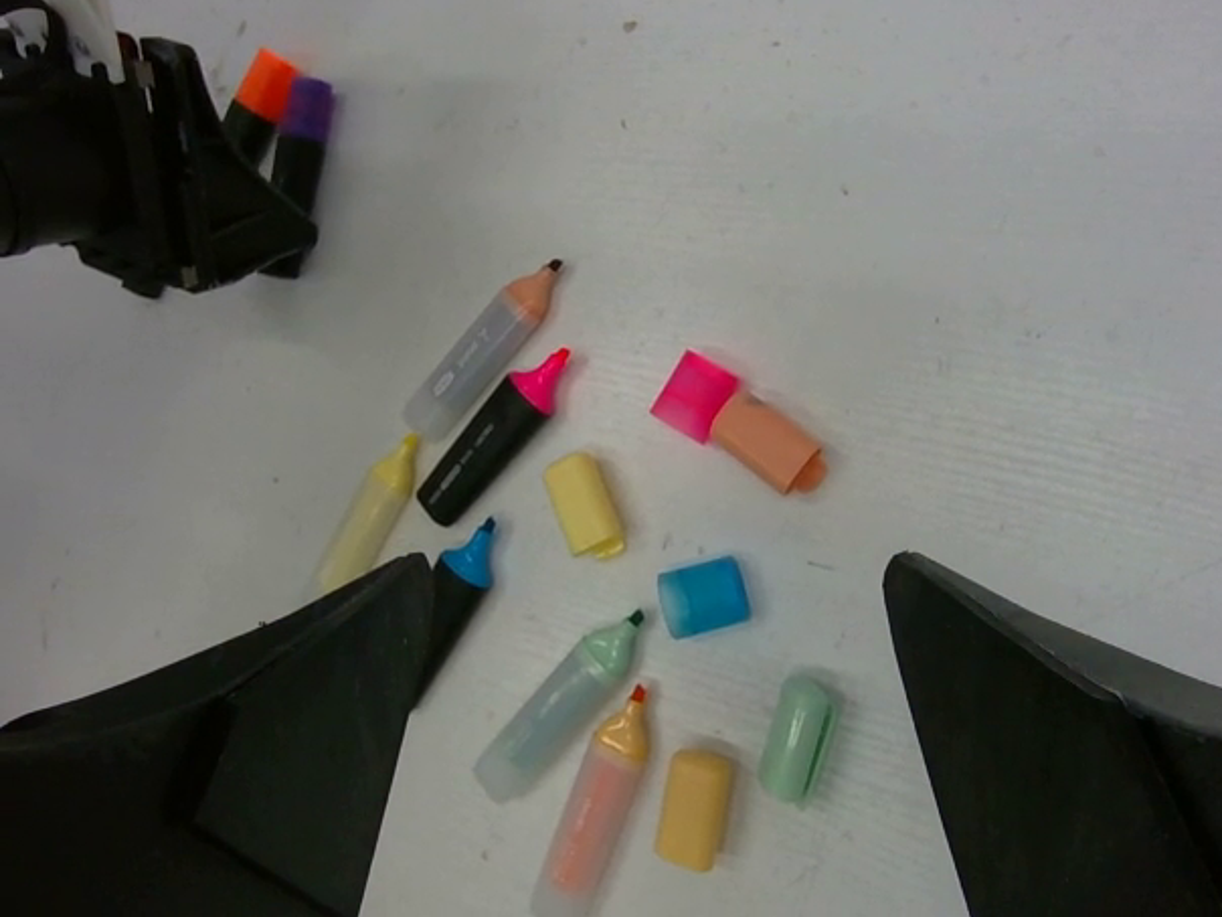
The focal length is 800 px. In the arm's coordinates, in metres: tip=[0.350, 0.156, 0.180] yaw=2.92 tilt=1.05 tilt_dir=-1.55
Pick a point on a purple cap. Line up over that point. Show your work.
Purple cap: pixel (308, 118)
Where the gripper would land: (826, 545)
Error right in the picture ≈ -0.259 m
Error up in the picture ≈ 0.217 m
Picture right, in the arm's axes = (cos(yaw), sin(yaw)) = (cos(2.92), sin(2.92)) = (-0.976, 0.220)
Picture up, in the arm's axes = (-sin(yaw), cos(yaw)) = (-0.220, -0.976)
Move = error right * picture right + error up * picture up = -0.259 * (-0.976, 0.220) + 0.217 * (-0.220, -0.976) = (0.205, -0.269) m
Goal = tip + move = (0.350, 0.156) + (0.205, -0.269) = (0.555, -0.113) m
Length of the move = sqrt(0.205^2 + (-0.269)^2) = 0.338 m
Lined up before moving (within 0.02 m)? 0.338 >= 0.02, so no
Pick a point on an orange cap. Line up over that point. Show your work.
Orange cap: pixel (268, 84)
Where the gripper would land: (826, 545)
Error right in the picture ≈ -0.291 m
Error up in the picture ≈ 0.244 m
Picture right, in the arm's axes = (cos(yaw), sin(yaw)) = (cos(2.92), sin(2.92)) = (-0.976, 0.220)
Picture up, in the arm's axes = (-sin(yaw), cos(yaw)) = (-0.220, -0.976)
Move = error right * picture right + error up * picture up = -0.291 * (-0.976, 0.220) + 0.244 * (-0.220, -0.976) = (0.230, -0.302) m
Goal = tip + move = (0.350, 0.156) + (0.230, -0.302) = (0.580, -0.146) m
Length of the move = sqrt(0.230^2 + (-0.302)^2) = 0.380 m
Lined up before moving (within 0.02 m)? 0.380 >= 0.02, so no
